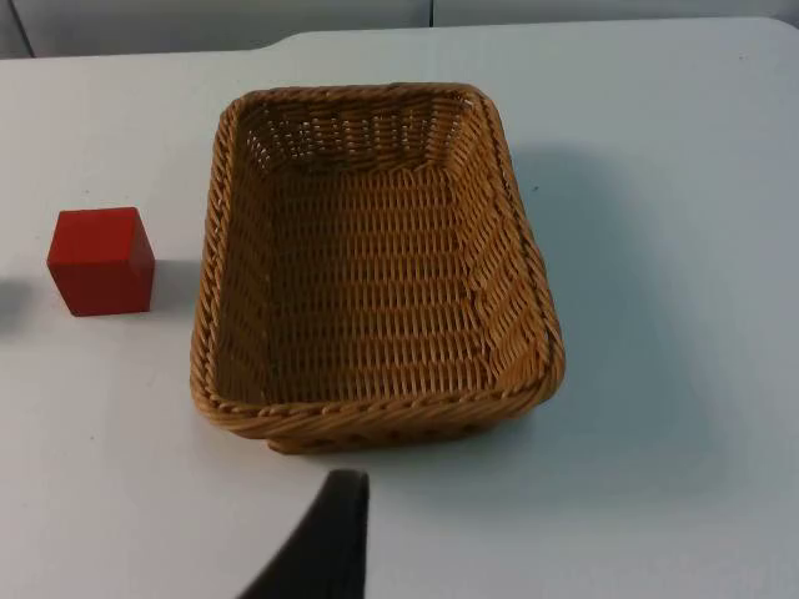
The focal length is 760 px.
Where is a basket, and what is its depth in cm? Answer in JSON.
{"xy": [376, 262], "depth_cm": 54.7}
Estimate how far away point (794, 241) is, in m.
0.565
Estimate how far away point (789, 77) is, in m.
0.705
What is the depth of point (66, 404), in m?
0.471
